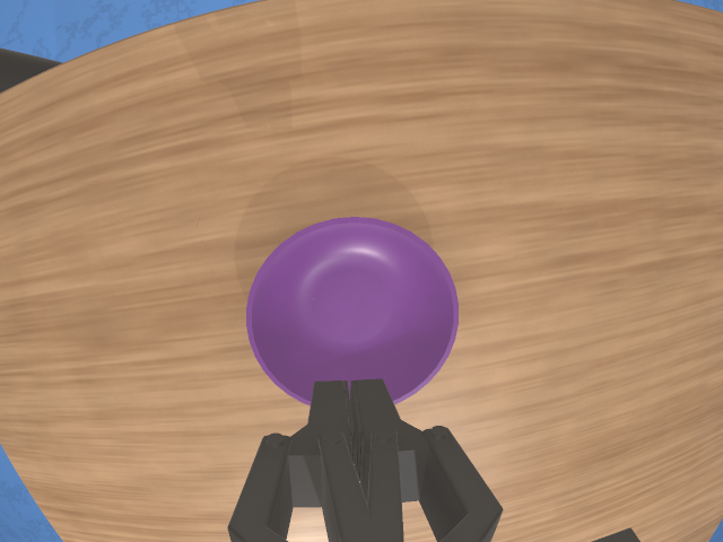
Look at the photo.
closer to camera (the bowl seen at <353, 308> vs the surface at <146, 22>)	the bowl seen at <353, 308>
the bowl seen at <353, 308> to the surface at <569, 276> straight line	14.4 centimetres
estimated depth of the surface at <569, 276>	25.4 centimetres
real distance the surface at <550, 297> to the surface at <83, 184>	30.8 centimetres
the surface at <365, 204> distance to camera	23.4 centimetres
depth to the surface at <282, 162>	22.4 centimetres
farther from lens, the surface at <83, 184> or the surface at <208, 470>	the surface at <208, 470>
